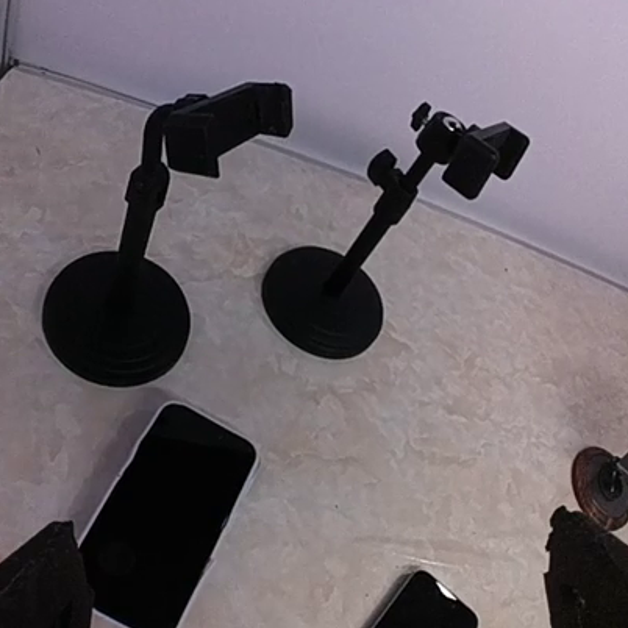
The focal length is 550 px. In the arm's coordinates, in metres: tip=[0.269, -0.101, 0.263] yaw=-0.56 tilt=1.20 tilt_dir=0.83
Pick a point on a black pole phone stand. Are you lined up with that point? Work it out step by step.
Black pole phone stand: pixel (319, 296)
Where the gripper would land if lowered straight down: (139, 625)
Error right in the picture ≈ 0.116 m
Error up in the picture ≈ 0.276 m
Picture right, in the arm's axes = (cos(yaw), sin(yaw)) = (cos(-0.56), sin(-0.56)) = (0.847, -0.531)
Picture up, in the arm's axes = (-sin(yaw), cos(yaw)) = (0.531, 0.847)
Move = error right * picture right + error up * picture up = 0.116 * (0.847, -0.531) + 0.276 * (0.531, 0.847) = (0.245, 0.172) m
Goal = tip + move = (0.269, -0.101) + (0.245, 0.172) = (0.514, 0.071) m
Length of the move = sqrt(0.245^2 + 0.172^2) = 0.299 m
Lined up (within 0.02 m)? 0.299 >= 0.02, so no
